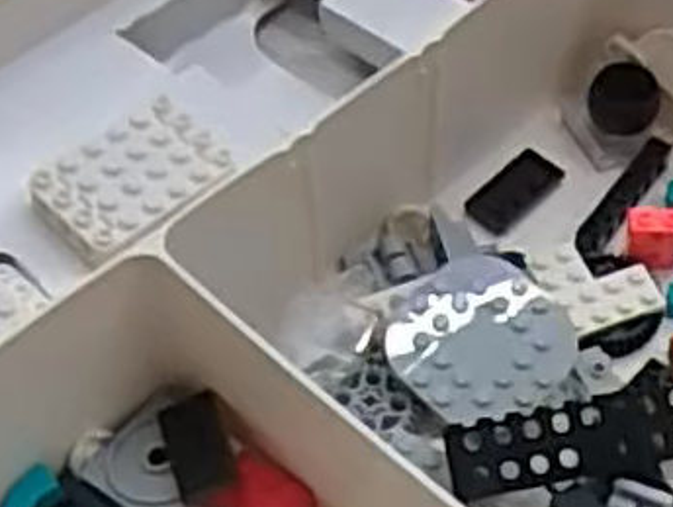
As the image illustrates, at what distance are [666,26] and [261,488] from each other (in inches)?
7.74

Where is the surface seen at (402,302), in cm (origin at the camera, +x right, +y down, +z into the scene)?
(1.9, 1.4, 39.1)

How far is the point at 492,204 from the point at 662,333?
2.70 inches

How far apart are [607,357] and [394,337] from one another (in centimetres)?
6.2

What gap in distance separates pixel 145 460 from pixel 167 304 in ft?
0.152

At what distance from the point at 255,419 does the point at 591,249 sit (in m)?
0.116

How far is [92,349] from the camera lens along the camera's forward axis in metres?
0.354

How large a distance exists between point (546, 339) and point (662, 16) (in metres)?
0.119

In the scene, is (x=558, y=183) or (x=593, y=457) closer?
(x=593, y=457)

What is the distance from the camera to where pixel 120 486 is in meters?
0.355

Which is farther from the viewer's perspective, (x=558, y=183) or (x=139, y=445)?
(x=558, y=183)

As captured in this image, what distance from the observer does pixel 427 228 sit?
0.412 m

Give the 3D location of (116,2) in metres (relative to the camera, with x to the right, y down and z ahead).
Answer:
(-0.066, -0.075, 0.415)

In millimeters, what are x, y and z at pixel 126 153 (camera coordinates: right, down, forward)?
(-55, -26, 358)

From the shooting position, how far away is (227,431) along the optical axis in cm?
35.9

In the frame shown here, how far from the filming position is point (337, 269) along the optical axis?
15.75 inches

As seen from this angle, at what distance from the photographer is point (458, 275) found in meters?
0.382

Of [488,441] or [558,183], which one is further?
[558,183]

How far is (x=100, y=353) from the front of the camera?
356 mm

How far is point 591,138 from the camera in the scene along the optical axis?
437 mm

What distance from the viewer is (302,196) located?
0.369m
